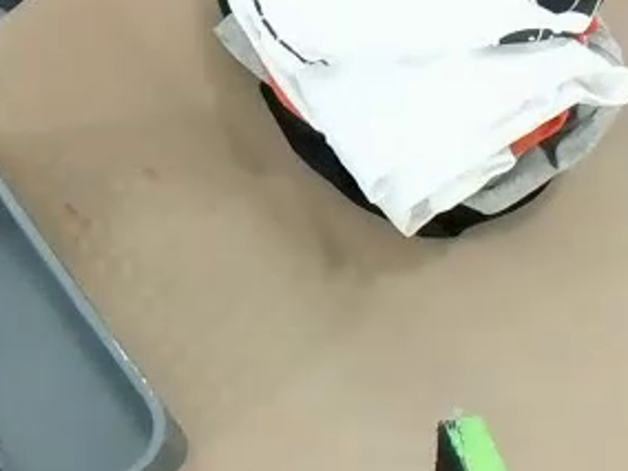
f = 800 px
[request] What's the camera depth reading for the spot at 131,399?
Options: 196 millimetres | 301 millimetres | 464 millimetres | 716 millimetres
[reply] 464 millimetres
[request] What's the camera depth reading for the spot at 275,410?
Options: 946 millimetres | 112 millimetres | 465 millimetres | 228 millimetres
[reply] 465 millimetres
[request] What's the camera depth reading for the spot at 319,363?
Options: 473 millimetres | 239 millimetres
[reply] 473 millimetres
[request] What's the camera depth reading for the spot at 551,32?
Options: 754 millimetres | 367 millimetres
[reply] 367 millimetres
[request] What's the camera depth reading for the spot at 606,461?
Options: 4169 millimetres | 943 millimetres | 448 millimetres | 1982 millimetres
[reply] 448 millimetres
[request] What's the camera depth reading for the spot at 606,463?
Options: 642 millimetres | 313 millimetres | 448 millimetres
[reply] 448 millimetres
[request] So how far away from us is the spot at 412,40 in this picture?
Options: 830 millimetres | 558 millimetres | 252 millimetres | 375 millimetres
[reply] 375 millimetres
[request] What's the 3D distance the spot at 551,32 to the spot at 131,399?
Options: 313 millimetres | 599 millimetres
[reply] 313 millimetres
